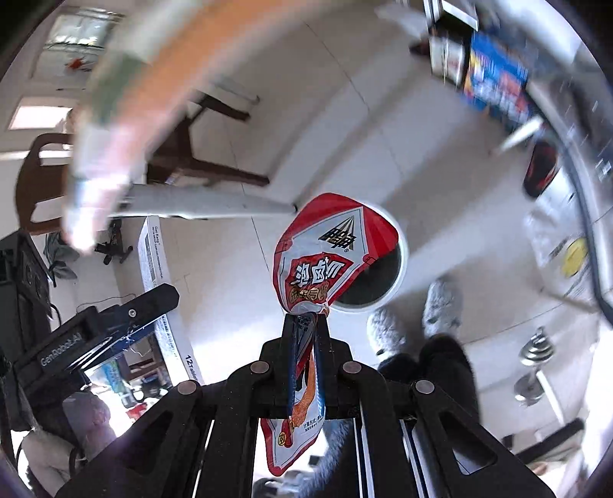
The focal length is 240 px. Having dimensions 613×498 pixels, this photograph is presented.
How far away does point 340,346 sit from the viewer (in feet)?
0.31

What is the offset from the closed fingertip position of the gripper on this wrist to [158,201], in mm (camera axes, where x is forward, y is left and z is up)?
(231, 267, 145)

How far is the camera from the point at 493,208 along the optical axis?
0.53 metres

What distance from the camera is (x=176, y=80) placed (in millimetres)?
107

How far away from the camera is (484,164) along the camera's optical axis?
0.53 metres

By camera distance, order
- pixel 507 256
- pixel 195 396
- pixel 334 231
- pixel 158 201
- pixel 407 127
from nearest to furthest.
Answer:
pixel 195 396
pixel 334 231
pixel 158 201
pixel 507 256
pixel 407 127

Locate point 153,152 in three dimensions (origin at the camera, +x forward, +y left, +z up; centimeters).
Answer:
(48.4, 39.9, 28.8)

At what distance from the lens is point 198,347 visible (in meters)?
1.24

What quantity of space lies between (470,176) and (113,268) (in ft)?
8.37

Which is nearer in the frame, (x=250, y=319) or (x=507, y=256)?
(x=507, y=256)

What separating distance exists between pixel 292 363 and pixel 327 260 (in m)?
0.06

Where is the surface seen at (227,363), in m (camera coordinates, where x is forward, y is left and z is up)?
(1.129, 0.408, -0.543)

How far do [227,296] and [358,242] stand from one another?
3.353 ft

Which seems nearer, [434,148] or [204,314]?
[434,148]

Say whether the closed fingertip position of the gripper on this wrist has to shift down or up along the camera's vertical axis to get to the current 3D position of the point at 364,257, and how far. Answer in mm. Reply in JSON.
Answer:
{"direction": "up", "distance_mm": 38}

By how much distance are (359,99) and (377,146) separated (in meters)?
0.20

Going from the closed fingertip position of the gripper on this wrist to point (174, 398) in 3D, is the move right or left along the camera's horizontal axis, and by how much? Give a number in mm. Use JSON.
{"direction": "left", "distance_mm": 45}

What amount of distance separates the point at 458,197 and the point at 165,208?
761 mm

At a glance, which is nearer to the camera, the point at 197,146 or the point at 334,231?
the point at 334,231

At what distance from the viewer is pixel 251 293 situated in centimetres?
98.2

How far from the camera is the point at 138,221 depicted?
4.865 ft

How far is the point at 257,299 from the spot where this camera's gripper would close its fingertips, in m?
0.87

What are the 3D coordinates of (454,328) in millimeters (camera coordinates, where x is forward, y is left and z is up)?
(568, -437, -196)

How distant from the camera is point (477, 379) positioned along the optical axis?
586mm

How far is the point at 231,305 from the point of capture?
41.46 inches

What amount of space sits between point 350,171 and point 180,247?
0.99 metres

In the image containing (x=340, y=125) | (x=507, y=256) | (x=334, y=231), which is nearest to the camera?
(x=334, y=231)
